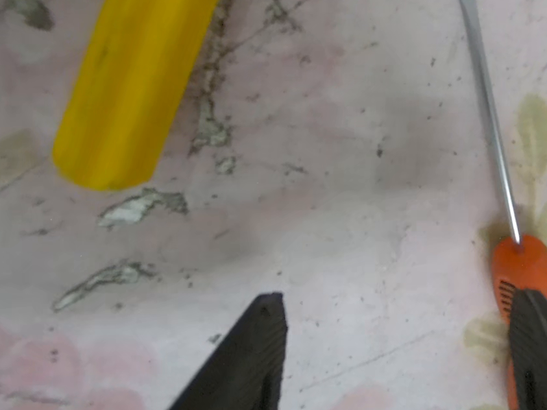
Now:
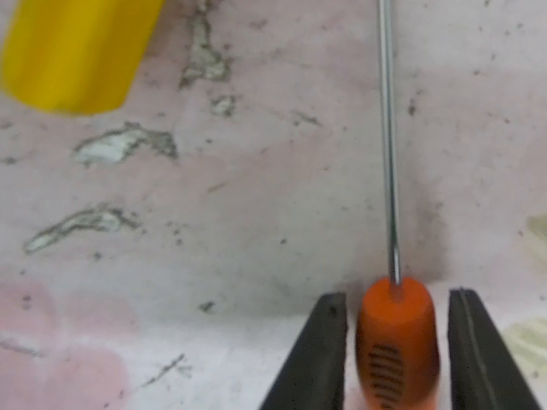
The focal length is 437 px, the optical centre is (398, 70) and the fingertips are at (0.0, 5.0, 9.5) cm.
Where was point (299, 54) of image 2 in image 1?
[287, 117]
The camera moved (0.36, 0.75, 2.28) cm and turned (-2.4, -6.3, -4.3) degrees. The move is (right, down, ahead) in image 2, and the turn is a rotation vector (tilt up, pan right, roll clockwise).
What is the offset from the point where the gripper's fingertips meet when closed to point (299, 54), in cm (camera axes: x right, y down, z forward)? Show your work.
Same point in image 1: (287, 117)
Lens distortion: small, but non-square pixels can throw off triangulation
Depth ≈ 8.4 cm
Right of the camera = (x - centre x) × depth / focal length = (299 - 398) × 8.4 / 437 = -1.9 cm
Down from the camera = (y - centre y) × depth / focal length = (54 - 70) × 8.4 / 437 = -0.3 cm
Offset = (right, down, depth) - fingertips = (-1.9, -0.3, 8.4) - (0.0, 5.0, 9.5) = (-1.9, -5.3, -1.1) cm
Between the fingers? no
